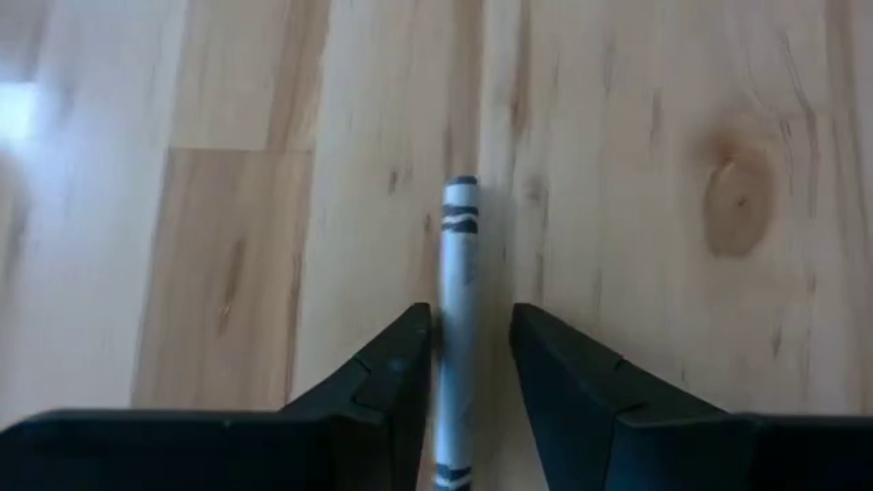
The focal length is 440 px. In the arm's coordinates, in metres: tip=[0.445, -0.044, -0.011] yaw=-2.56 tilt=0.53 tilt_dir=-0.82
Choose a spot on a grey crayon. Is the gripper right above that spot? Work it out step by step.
Grey crayon: at (460, 274)
Going straight down, the gripper lands at: (480, 326)
Error right in the image ≈ -0.004 m
Error up in the image ≈ 0.012 m
Image right, in the arm's axes = (cos(yaw), sin(yaw)) = (cos(-2.56), sin(-2.56)) = (-0.836, -0.549)
Image up, in the arm's axes = (-sin(yaw), cos(yaw)) = (0.549, -0.836)
Move = error right × image right + error up × image up = -0.004 × (-0.836, -0.549) + 0.012 × (0.549, -0.836) = (0.010, -0.008) m
Goal = tip + move = (0.445, -0.044) + (0.010, -0.008) = (0.455, -0.052) m
Length of the move = √(0.010² + (-0.008)²) = 0.013 m
Lined up (within 0.02 m)? 0.013 < 0.02, so yes
